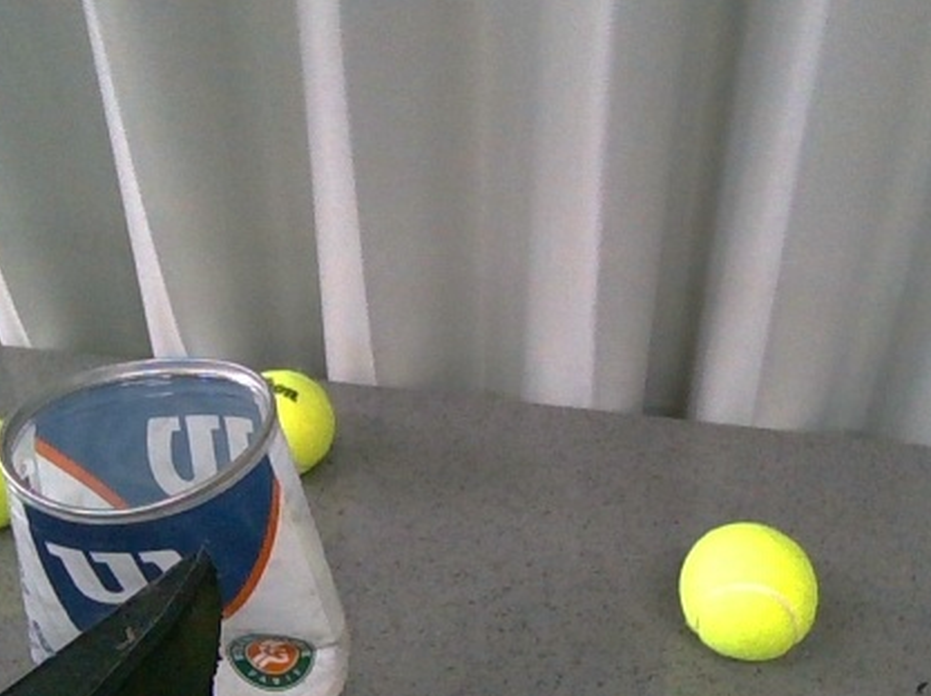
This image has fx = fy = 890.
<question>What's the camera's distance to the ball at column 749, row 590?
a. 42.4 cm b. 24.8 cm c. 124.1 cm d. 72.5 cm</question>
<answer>a.</answer>
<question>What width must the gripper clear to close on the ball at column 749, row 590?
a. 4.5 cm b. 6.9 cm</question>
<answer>b.</answer>
